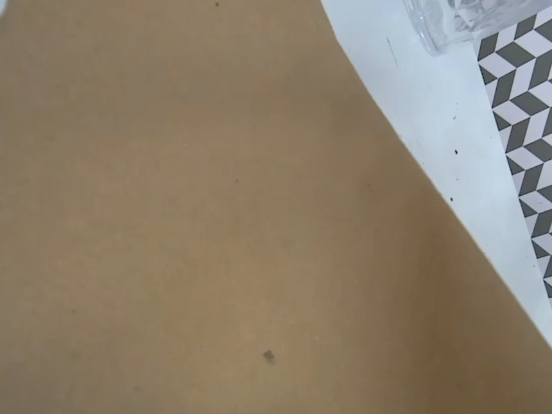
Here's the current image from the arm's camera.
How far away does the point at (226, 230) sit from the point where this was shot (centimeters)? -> 12.2 cm
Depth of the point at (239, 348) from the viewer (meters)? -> 0.108 m
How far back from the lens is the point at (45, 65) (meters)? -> 0.108 m
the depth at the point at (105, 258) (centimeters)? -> 9.5 cm
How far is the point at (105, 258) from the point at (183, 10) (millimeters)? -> 82 mm
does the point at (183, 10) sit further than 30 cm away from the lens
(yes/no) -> No
